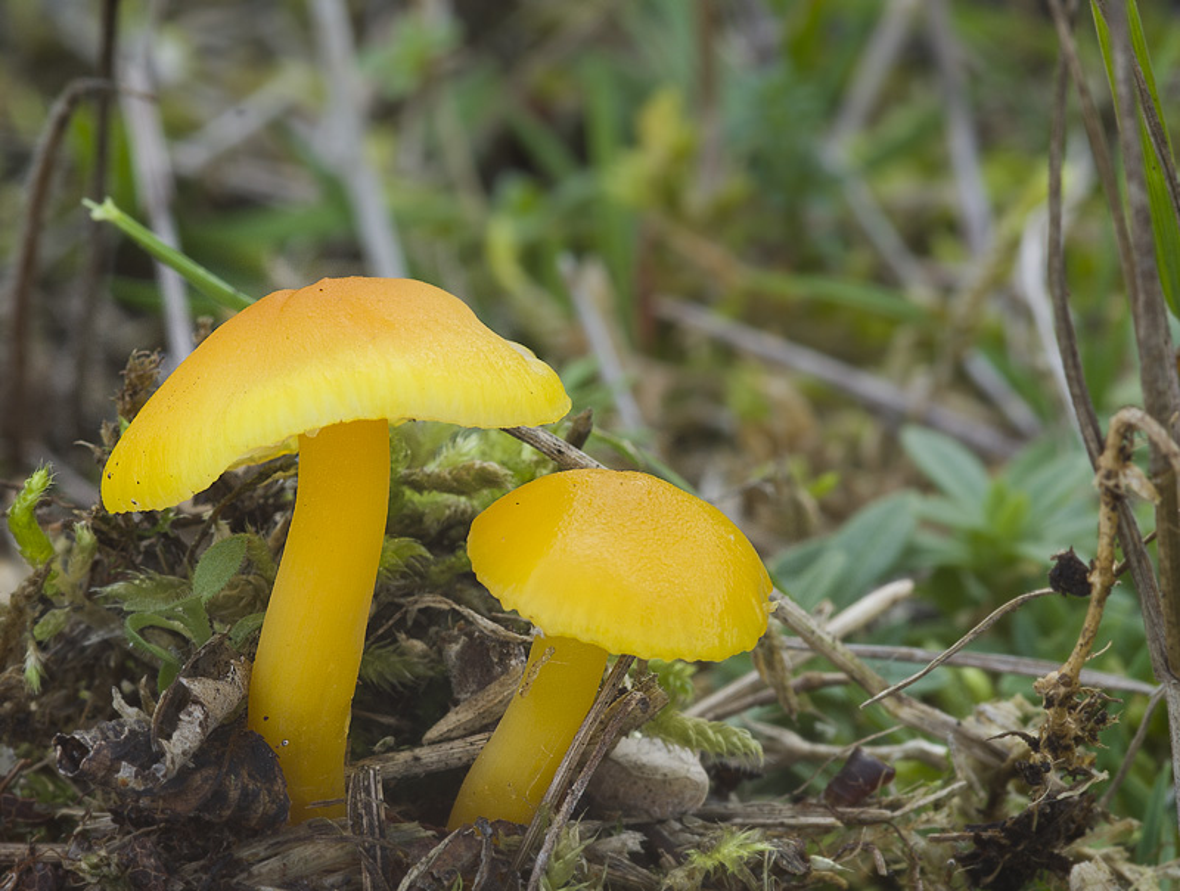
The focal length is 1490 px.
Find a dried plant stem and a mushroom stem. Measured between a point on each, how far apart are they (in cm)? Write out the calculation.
Dried plant stem: at (878, 683), depth ≈ 12.7 cm
Mushroom stem: at (320, 609), depth ≈ 10.8 cm
Difference across the image ≈ 4.5 cm
Depth difference = 12.7 − 10.8 = 1.9 cm
Total distance = √(difference across the image² + depth difference²) = √(4.5² + 1.9²) = 4.9 cm
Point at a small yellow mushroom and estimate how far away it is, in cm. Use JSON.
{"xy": [601, 609], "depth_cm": 9.8}
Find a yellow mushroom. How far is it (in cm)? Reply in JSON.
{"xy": [341, 483], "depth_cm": 10.7}
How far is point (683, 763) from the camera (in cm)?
11.8
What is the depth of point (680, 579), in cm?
10.0
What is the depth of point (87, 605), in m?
0.12
